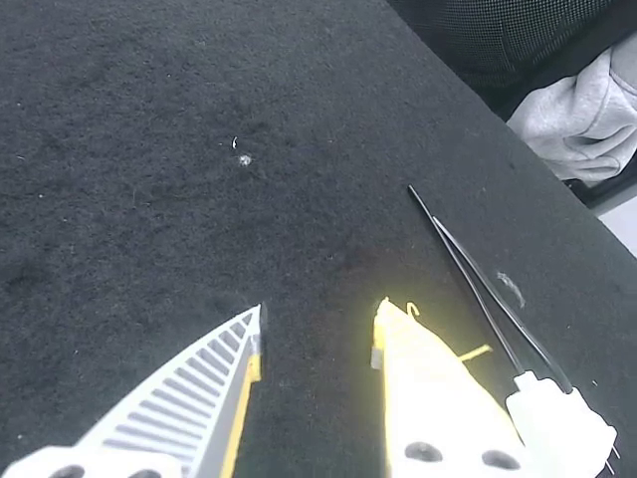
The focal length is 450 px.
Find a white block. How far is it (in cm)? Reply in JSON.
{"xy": [557, 429], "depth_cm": 22.6}
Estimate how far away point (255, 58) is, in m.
0.278
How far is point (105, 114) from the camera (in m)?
0.214
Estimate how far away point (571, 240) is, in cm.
34.5
